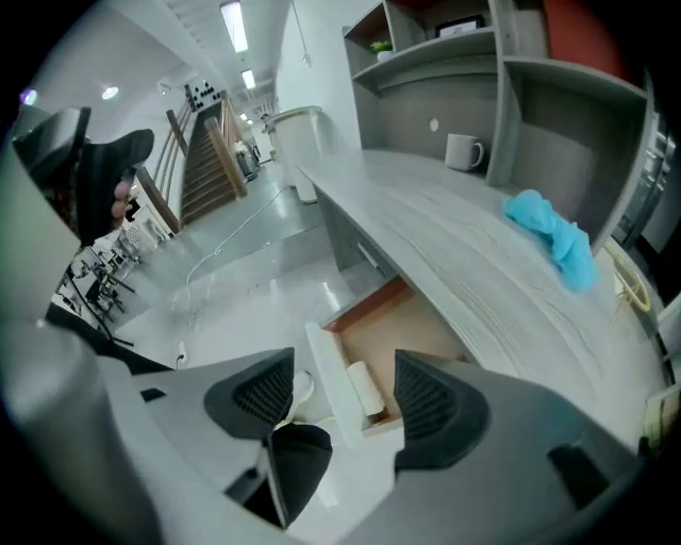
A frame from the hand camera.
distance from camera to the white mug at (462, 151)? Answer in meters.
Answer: about 0.296m
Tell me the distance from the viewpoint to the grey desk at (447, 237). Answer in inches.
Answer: about 6.6in
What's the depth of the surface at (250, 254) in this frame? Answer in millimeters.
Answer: about 1016mm
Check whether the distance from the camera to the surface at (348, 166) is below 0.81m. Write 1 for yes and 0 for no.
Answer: 1
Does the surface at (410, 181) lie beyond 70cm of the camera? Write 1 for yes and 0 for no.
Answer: 0
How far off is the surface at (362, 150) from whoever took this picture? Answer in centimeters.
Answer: about 66.8cm
